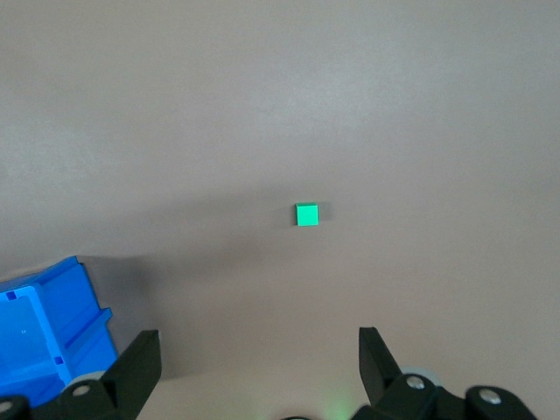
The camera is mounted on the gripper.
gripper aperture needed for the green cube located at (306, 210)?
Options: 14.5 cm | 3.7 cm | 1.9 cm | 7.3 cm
3.7 cm
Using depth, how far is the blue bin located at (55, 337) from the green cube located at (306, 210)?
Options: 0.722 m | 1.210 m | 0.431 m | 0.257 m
0.431 m
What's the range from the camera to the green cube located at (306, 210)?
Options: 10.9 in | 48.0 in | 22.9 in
22.9 in
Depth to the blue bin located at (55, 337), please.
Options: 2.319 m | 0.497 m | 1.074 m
0.497 m
